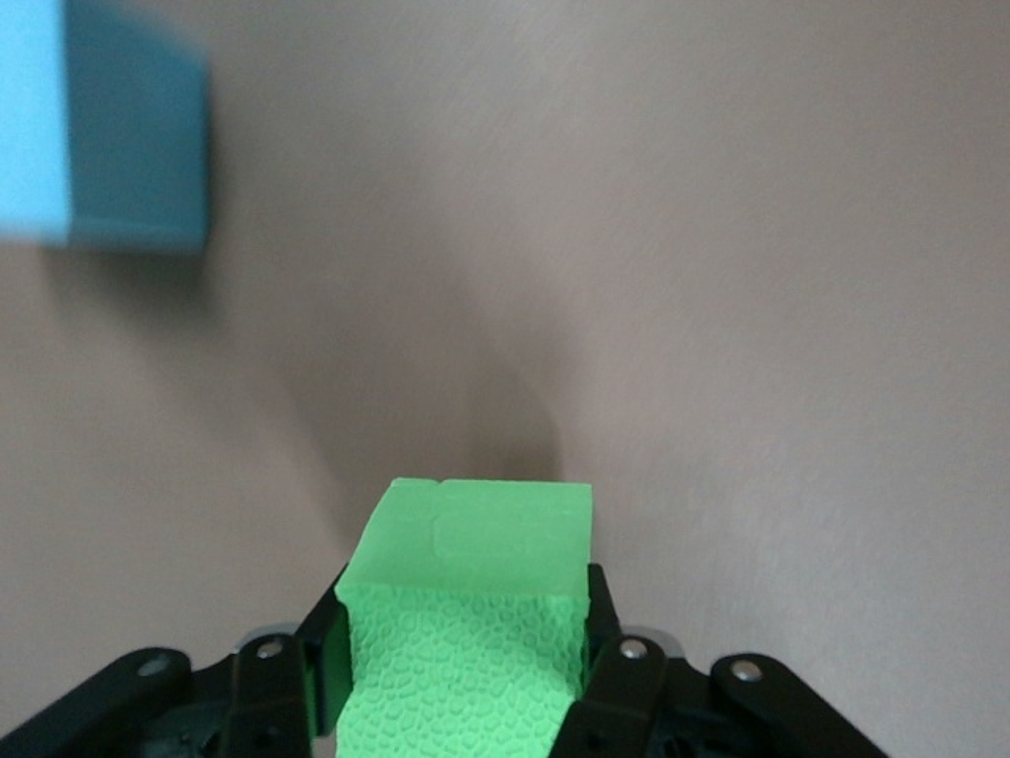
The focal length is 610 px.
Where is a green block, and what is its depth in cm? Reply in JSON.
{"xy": [464, 591], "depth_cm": 13.8}
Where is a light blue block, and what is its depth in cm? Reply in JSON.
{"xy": [103, 95], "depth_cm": 15.4}
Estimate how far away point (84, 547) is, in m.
0.226
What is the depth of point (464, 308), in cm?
20.1
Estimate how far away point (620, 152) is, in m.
0.189
